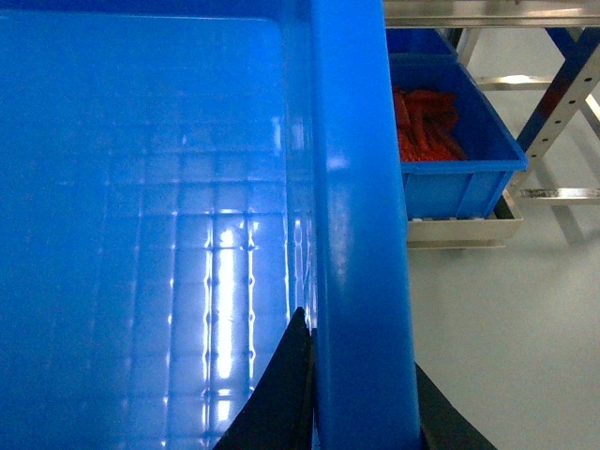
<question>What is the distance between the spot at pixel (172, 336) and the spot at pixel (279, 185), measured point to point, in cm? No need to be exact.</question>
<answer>about 11 centimetres</answer>
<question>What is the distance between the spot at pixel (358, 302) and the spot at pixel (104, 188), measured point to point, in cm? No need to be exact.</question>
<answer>about 21 centimetres</answer>
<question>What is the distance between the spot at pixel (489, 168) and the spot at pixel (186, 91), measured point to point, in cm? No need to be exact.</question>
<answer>about 72 centimetres</answer>
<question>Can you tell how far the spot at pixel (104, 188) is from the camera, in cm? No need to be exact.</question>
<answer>about 23 centimetres</answer>
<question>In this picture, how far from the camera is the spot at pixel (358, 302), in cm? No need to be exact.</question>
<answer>about 7 centimetres</answer>
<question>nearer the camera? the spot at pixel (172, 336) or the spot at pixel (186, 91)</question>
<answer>the spot at pixel (172, 336)</answer>
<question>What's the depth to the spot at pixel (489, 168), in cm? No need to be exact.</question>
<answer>about 79 centimetres</answer>
